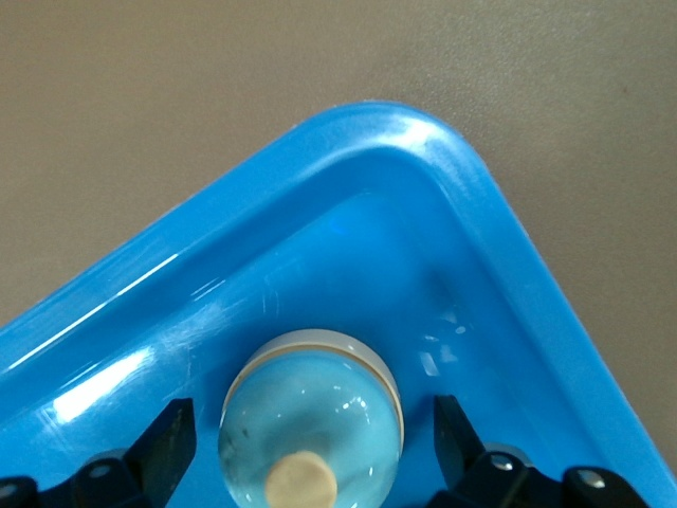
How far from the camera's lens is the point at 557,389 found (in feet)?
0.405

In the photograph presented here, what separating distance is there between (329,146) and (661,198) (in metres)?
0.122

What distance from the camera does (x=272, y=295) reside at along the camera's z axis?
5.85 inches

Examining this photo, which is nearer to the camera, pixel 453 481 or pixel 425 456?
pixel 453 481

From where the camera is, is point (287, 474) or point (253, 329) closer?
point (287, 474)

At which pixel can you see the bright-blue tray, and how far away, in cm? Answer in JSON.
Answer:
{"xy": [423, 143], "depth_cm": 11.3}

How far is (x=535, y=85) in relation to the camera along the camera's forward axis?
0.142 metres

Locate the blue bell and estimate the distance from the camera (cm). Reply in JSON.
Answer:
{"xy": [312, 422], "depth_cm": 12.1}

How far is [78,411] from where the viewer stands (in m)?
0.155

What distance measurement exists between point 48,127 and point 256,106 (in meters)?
0.079

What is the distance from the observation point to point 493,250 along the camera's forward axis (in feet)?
0.384

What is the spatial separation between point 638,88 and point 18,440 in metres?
0.263

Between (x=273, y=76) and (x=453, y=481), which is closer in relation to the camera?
(x=453, y=481)

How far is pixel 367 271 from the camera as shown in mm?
146

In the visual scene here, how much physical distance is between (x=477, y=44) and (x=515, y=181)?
0.049 meters

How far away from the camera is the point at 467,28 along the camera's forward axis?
5.56 inches

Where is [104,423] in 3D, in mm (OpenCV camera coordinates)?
(-91, 65, 156)

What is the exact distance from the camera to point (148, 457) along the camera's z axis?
0.377 ft

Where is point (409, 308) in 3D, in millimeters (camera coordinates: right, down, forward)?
(25, 19, 147)
